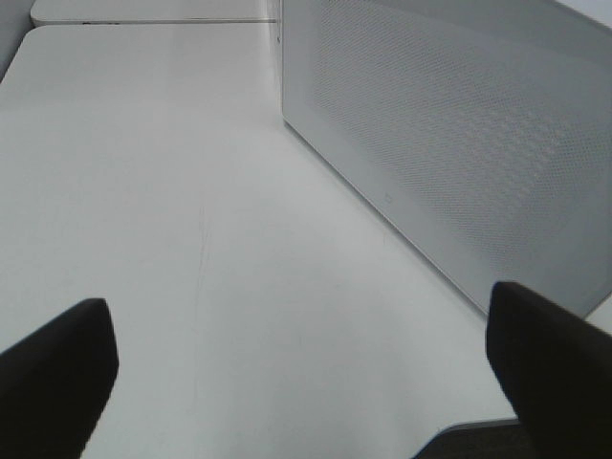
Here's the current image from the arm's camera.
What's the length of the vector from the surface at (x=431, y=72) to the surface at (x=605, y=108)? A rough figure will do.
0.11 m
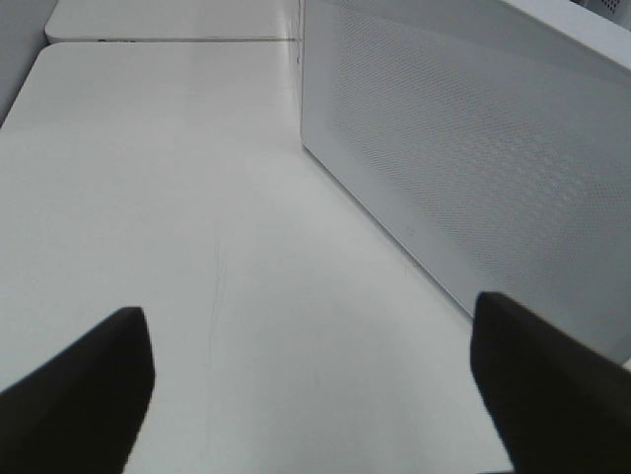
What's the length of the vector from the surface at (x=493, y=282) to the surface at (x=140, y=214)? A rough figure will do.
0.33 m
